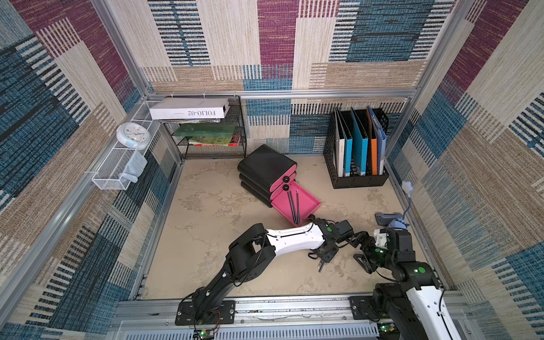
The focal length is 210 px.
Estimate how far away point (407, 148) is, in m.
1.077
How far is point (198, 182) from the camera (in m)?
1.137
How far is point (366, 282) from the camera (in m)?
0.813
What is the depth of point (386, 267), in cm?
64.2
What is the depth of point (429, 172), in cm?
92.5
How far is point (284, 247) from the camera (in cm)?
53.4
